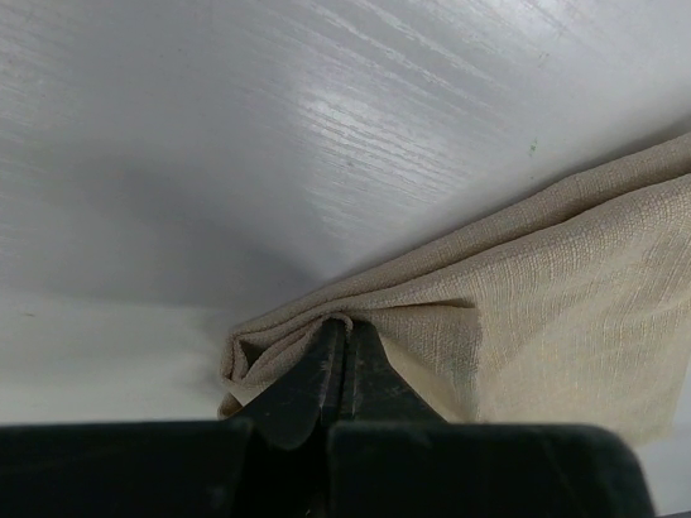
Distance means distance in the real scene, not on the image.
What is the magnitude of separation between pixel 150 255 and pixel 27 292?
0.029 meters

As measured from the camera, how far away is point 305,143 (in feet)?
0.357

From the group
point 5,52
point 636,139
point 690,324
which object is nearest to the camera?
point 5,52

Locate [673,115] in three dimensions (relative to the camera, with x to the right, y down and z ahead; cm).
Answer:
(9.0, -3.9, 13.1)

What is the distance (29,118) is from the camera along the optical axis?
0.300 feet

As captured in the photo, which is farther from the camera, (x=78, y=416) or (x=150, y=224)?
(x=78, y=416)

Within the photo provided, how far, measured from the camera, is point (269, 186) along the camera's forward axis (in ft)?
0.375

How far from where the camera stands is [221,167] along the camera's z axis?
10.8cm

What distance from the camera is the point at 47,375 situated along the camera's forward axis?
0.449 ft

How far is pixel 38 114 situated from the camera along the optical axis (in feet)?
0.300

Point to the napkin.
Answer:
[569, 308]

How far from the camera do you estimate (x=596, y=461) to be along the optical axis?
31 mm

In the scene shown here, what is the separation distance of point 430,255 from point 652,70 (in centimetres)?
7.2

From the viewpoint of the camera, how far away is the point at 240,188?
0.369 ft

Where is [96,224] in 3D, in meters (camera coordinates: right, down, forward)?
(-0.054, -0.007, 0.109)

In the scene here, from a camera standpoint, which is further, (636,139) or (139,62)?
(636,139)

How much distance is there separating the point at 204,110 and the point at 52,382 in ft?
0.302

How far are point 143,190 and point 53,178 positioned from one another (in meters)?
0.016
